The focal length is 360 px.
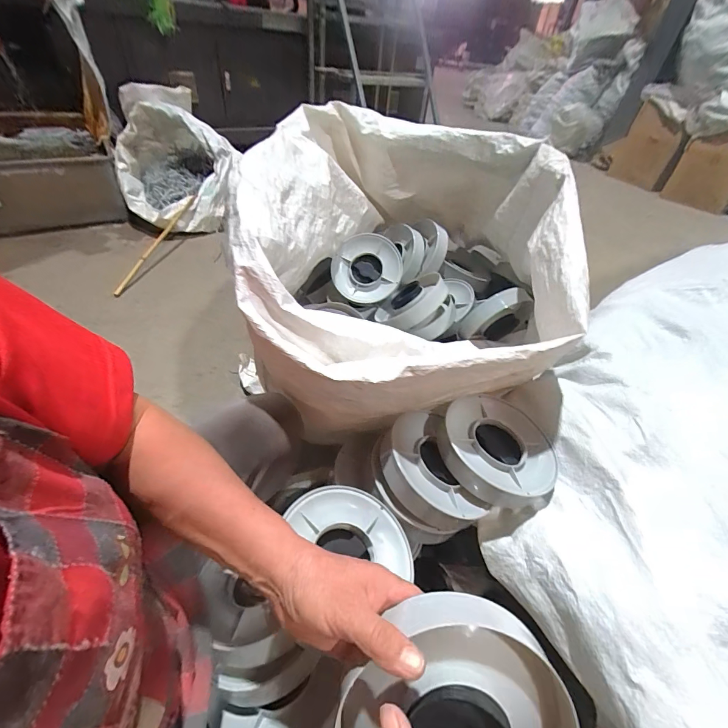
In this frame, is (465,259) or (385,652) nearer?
(385,652)

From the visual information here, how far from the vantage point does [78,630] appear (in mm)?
165

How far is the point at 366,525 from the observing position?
411mm

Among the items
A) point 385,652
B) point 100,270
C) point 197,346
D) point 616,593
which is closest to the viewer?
point 385,652

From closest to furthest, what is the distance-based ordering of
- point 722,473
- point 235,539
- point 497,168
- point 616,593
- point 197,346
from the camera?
1. point 235,539
2. point 616,593
3. point 722,473
4. point 497,168
5. point 197,346

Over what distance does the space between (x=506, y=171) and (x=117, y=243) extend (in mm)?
1707

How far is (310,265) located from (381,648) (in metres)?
0.54

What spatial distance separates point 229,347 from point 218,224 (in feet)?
2.73

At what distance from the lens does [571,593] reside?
36.1 cm

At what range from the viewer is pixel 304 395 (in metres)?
0.45

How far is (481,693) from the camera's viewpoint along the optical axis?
0.759 feet

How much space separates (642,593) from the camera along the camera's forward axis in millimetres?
336

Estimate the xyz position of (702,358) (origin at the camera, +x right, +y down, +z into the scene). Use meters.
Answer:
(0.493, -0.008, 0.518)

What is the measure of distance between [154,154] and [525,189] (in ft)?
7.14

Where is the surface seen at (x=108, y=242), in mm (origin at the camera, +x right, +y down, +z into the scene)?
(-1183, -563, 1647)

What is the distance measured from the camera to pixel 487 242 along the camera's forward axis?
0.84 metres

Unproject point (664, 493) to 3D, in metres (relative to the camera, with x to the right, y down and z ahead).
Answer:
(0.356, 0.153, 0.422)

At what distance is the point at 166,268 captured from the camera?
4.920 feet

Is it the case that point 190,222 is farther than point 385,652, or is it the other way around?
point 190,222

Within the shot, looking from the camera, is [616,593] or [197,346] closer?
[616,593]

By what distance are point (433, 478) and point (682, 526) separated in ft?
0.90

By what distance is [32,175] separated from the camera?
5.063 feet

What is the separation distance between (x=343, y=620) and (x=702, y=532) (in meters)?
0.41
